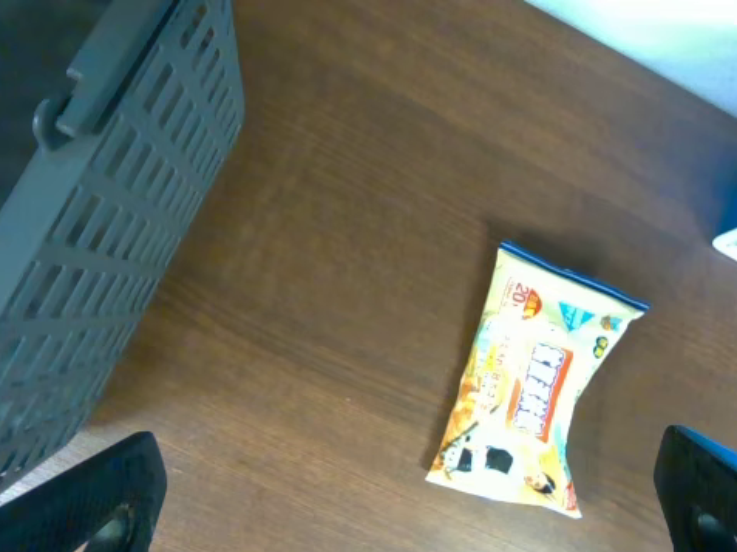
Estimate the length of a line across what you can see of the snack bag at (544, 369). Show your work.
True span ≈ 20.3 cm
Edge pixels: (503, 500), (574, 274)
Span in the image = √((574 − 503)² + (500 − 274)²) = 237 px
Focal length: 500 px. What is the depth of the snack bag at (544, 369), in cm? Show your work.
Distance from the camera = focal length × true span ÷ span in the image = 500 × 20.3 ÷ 237 = 42.8 cm
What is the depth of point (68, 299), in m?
0.260
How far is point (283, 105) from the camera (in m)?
0.465
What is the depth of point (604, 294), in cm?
43.1
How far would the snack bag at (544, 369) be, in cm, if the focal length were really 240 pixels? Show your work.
Distance from the camera = focal length × true span ÷ span in the image = 240 × 20.3 ÷ 237 = 20.6 cm
